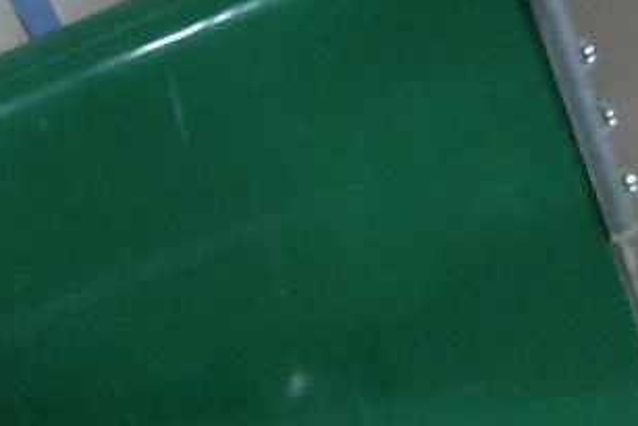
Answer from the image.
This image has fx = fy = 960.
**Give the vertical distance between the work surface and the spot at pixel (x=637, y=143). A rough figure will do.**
approximately 0cm

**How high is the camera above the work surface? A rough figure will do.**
approximately 25cm

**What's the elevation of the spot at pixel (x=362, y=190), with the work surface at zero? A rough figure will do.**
approximately 7cm

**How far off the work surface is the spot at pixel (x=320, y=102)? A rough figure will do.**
approximately 7cm

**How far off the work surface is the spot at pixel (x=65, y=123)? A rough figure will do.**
approximately 7cm

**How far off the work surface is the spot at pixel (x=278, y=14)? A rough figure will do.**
approximately 7cm

